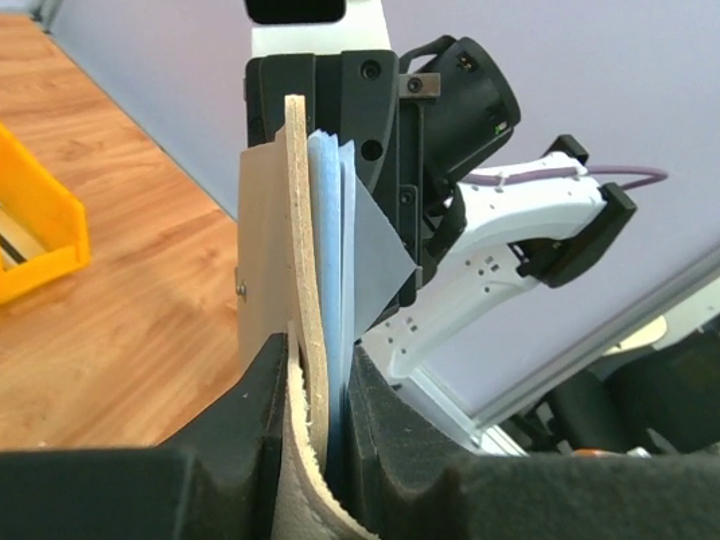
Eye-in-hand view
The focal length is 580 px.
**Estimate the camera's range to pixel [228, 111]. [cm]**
93.7

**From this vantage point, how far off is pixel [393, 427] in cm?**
8.7

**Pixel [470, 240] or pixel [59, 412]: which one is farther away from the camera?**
pixel [59, 412]

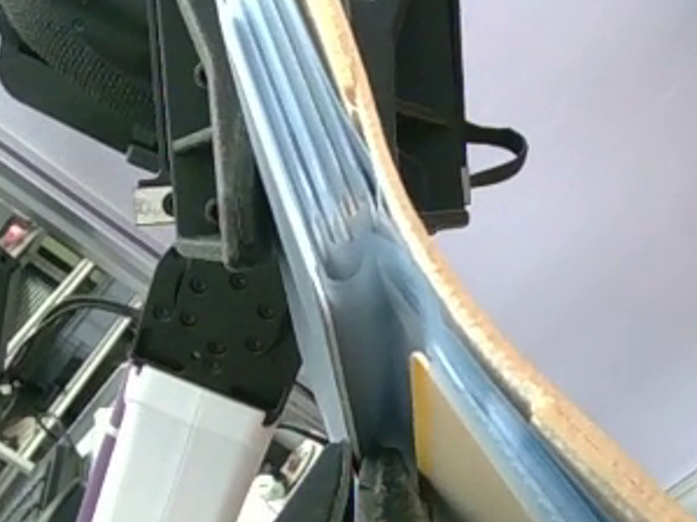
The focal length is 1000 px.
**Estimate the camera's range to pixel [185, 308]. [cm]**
33.8

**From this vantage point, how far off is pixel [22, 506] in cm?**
73.0

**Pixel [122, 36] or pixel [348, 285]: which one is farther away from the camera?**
pixel [122, 36]

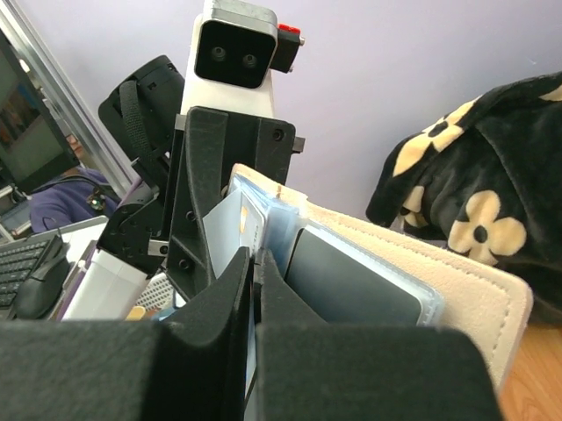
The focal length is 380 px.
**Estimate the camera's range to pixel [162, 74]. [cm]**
26.8

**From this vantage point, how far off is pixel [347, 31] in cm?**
53.7

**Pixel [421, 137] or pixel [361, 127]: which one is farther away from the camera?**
pixel [361, 127]

